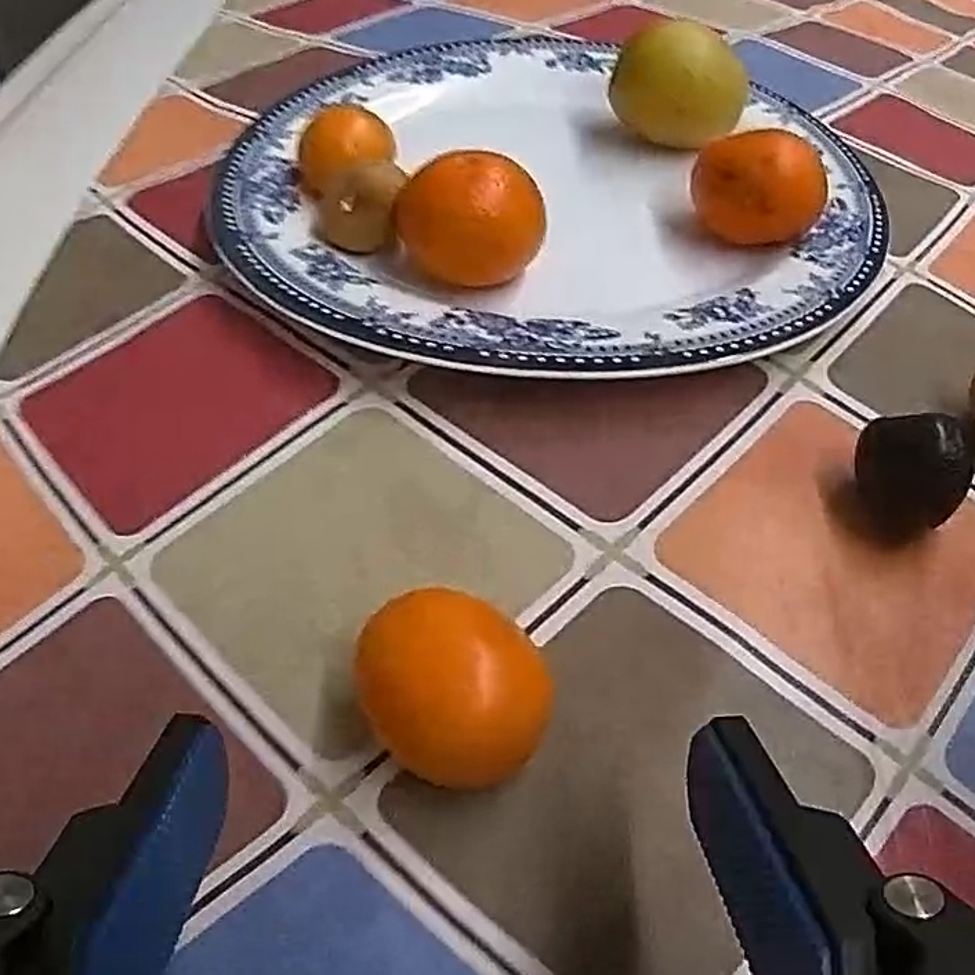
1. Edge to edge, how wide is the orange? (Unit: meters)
0.035 m
